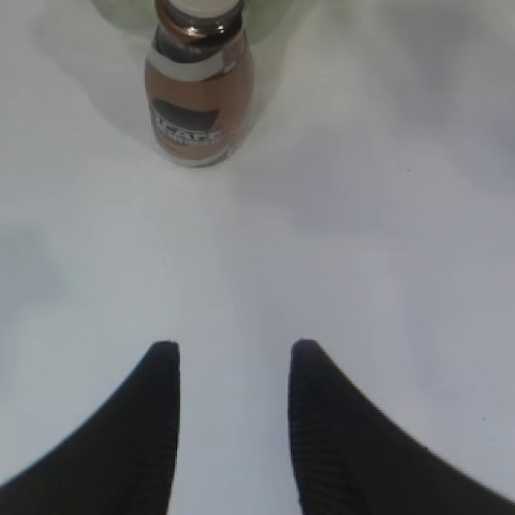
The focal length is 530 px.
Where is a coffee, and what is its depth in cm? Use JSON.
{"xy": [196, 98], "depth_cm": 25.1}
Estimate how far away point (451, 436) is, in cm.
32.6
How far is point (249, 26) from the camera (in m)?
0.365
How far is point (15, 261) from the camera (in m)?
0.329
